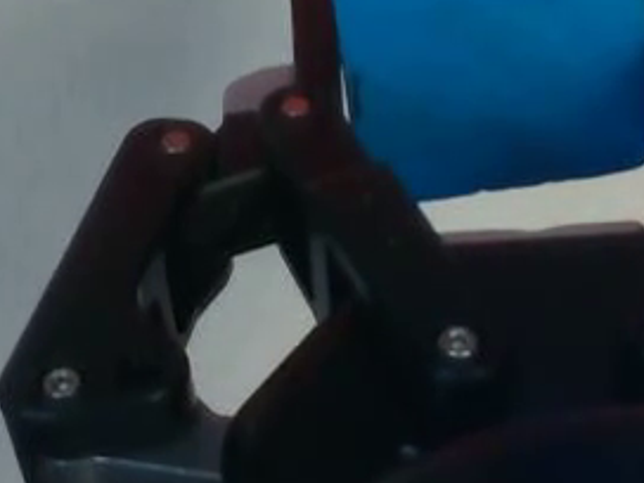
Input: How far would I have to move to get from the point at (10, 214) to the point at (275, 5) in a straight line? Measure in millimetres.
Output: It comes to 97 millimetres.
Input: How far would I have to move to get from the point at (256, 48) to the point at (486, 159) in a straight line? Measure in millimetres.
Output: It comes to 194 millimetres.
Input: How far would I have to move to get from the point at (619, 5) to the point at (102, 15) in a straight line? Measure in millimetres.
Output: It comes to 216 millimetres.
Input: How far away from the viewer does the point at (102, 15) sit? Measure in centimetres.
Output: About 38.4 centimetres.
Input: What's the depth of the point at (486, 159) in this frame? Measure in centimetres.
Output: It's 21.0 centimetres away.
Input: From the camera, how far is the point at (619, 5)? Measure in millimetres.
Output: Depth: 194 millimetres.
